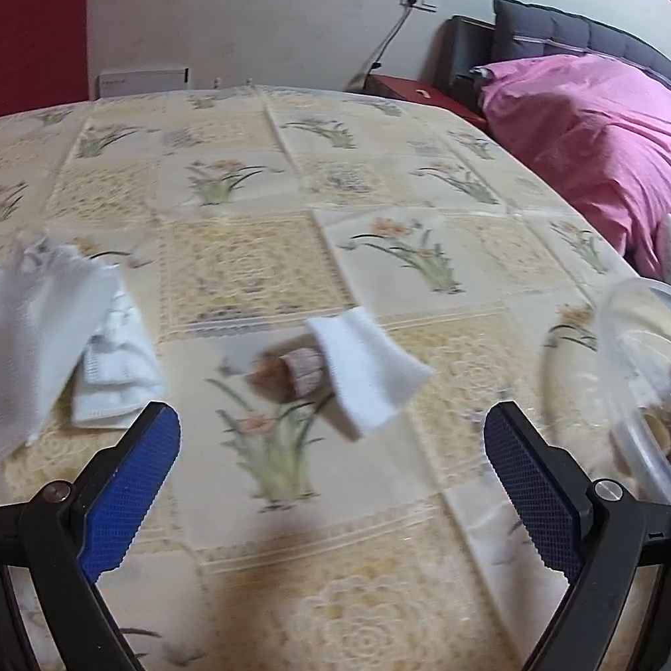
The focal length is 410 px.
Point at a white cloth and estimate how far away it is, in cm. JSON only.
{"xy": [373, 373], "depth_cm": 18.9}
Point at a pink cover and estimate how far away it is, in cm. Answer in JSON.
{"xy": [628, 152], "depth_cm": 84.0}
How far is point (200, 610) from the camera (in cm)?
10.6
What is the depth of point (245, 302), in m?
0.214
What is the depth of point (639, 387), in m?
0.217
